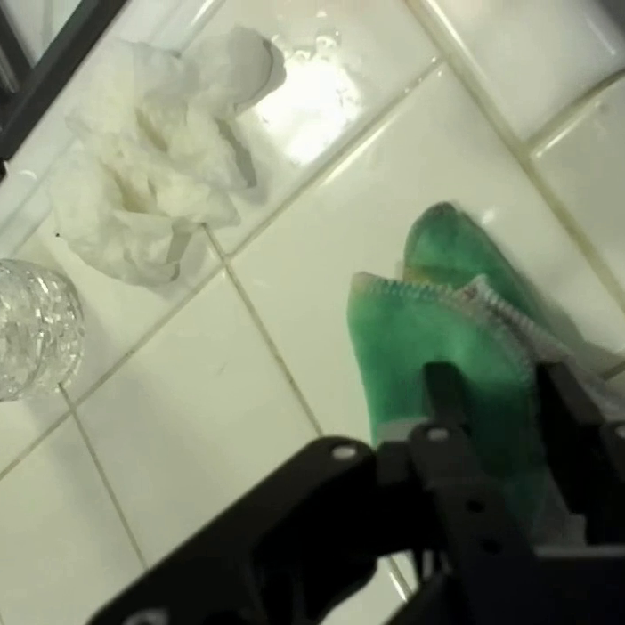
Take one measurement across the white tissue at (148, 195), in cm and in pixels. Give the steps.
Real span: about 9.0 cm
Endpoints: (126, 282), (183, 59)
Span in the image = sqrt((183 - 126)^2 + (282 - 59)^2) = 230 px
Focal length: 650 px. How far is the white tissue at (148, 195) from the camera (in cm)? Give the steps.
Distance = focal length * real span / span in the image = 650 * 9.0 / 230 = 25.4 cm
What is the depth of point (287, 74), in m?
0.24
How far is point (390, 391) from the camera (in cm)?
18.4
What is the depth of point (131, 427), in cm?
28.9
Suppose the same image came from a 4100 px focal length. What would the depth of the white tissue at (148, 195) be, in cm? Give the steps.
Distance = focal length * real span / span in the image = 4100 * 9.0 / 230 = 160.4 cm
